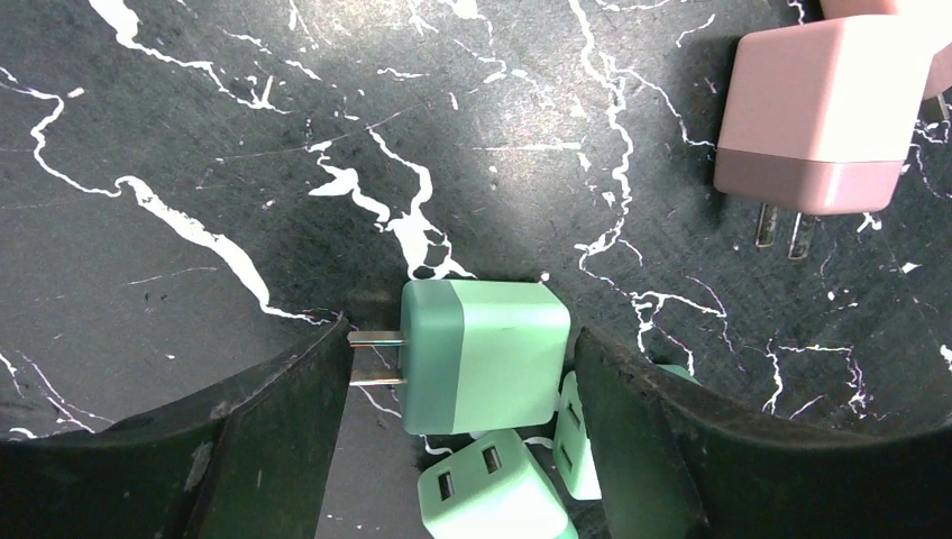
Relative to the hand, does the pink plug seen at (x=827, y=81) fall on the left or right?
right
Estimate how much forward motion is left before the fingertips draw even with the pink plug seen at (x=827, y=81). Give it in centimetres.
2.5 cm
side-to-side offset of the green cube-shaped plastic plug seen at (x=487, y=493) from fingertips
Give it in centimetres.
right 0.9 cm
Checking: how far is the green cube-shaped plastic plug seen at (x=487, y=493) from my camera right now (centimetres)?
15.5 cm
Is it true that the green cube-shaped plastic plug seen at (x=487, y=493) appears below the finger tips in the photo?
yes
